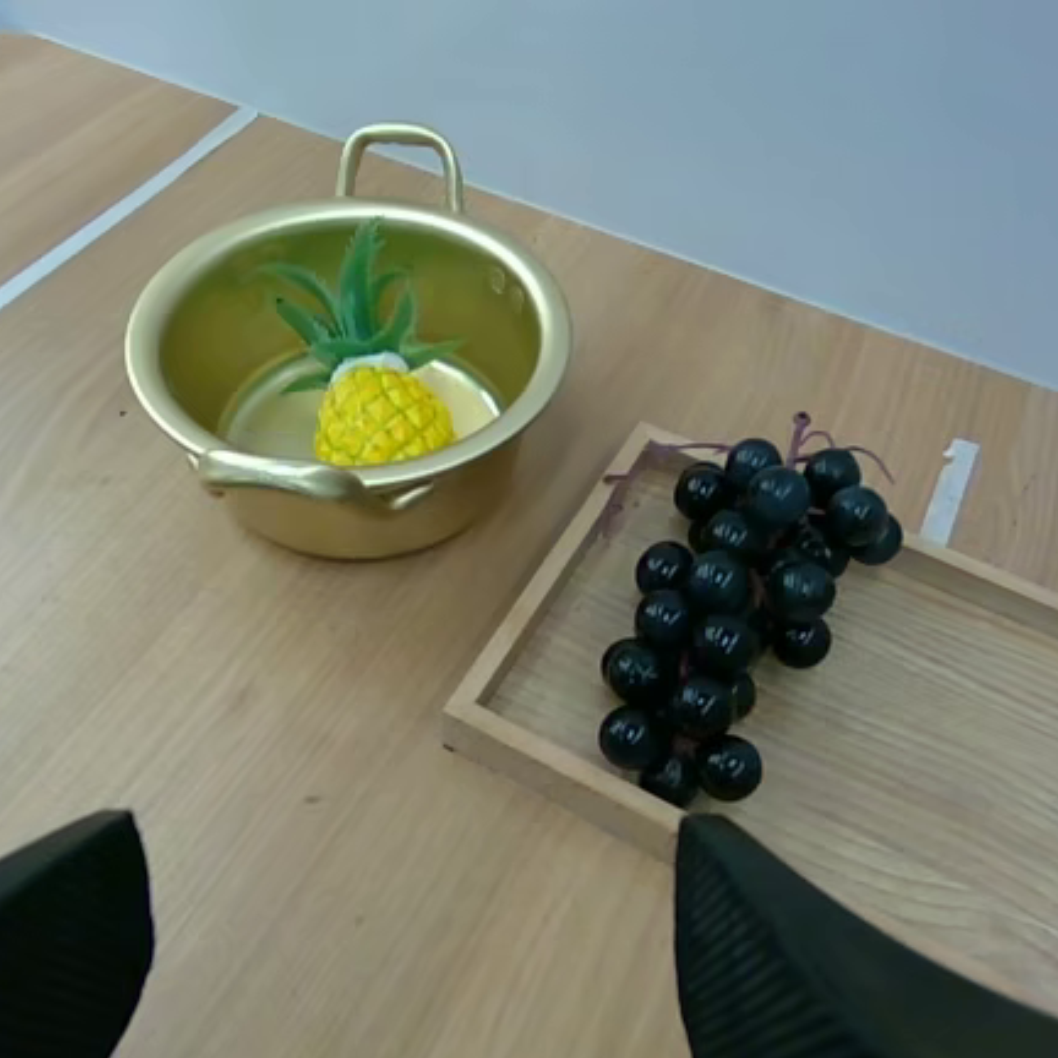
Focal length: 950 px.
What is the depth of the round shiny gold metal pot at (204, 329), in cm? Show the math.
Physical size ≈ 15.7 cm
Opposite edges: (251, 219), (482, 513)
Apparent size = √((482 − 251)² + (513 − 219)²) = 374 px
Distance = focal length × physical size / apparent size = 950 × 15.7 / 374 = 39.9 cm
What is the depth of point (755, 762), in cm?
29.7
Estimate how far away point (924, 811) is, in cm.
32.2
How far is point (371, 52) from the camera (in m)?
0.509
